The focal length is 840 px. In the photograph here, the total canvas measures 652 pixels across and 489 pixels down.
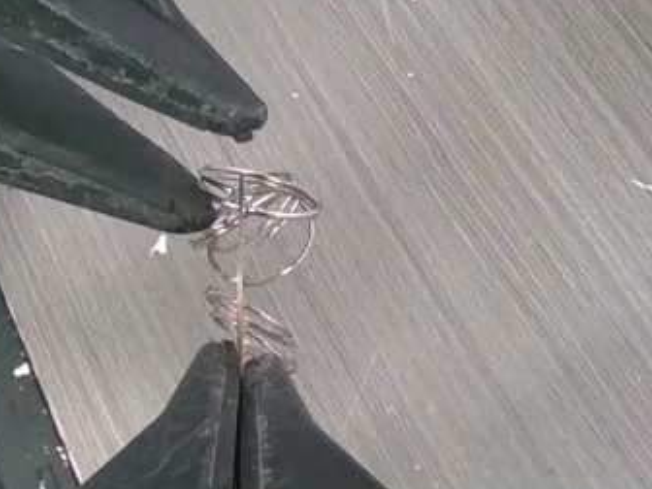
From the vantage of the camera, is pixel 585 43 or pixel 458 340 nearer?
pixel 458 340

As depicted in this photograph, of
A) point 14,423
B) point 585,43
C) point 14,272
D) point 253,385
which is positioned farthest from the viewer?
point 585,43

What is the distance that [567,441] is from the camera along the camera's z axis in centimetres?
46.3

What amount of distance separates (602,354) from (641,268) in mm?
56

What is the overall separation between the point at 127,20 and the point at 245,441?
73mm

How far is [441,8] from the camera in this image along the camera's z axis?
0.552 meters

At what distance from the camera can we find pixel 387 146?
1.710 feet

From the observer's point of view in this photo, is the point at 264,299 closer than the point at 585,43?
Yes

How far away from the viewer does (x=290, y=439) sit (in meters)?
0.100

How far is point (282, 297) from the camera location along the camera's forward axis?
0.491 meters

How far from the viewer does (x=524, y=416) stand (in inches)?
18.41

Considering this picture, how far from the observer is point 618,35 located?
542 mm

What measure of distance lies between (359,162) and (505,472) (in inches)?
7.82

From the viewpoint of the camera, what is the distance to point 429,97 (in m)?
0.531

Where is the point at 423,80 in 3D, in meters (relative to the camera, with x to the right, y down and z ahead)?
(0.060, -0.102, 0.536)

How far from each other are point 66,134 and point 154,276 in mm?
363

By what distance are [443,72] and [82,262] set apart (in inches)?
9.96

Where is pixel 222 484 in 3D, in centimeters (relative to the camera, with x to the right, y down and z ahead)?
(-1.1, 2.5, 8.6)

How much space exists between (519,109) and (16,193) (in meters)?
0.316

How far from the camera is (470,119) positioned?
0.526 meters

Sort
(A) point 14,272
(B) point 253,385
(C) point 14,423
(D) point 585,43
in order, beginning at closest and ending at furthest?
(B) point 253,385, (C) point 14,423, (A) point 14,272, (D) point 585,43

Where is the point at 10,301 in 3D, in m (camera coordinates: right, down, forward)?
(-0.191, 0.035, 0.493)
